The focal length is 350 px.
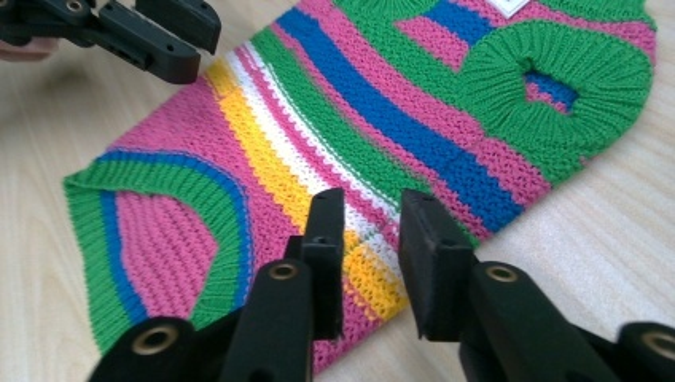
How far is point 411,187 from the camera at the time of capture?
0.134 metres

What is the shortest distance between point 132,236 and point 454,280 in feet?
0.510

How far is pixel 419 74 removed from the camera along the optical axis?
150 mm

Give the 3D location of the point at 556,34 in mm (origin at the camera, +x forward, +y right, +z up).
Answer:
(141, 90, 65)

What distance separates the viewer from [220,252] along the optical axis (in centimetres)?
14.7

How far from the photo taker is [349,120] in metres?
0.151

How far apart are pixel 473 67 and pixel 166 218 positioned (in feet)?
0.500

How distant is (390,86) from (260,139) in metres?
0.065

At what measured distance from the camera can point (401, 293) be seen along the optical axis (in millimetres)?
119

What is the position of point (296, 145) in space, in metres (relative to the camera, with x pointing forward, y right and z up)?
(0.155, -0.018, 0.021)

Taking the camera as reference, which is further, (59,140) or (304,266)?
(59,140)

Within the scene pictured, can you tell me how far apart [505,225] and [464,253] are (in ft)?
0.206

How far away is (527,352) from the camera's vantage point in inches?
1.92

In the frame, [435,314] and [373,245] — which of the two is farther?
[373,245]

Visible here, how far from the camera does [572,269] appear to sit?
114 mm

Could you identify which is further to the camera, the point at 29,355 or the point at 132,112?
the point at 132,112

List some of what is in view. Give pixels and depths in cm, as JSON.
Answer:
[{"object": "sweater", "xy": [358, 120], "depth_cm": 15.0}]

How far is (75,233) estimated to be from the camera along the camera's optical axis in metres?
0.177
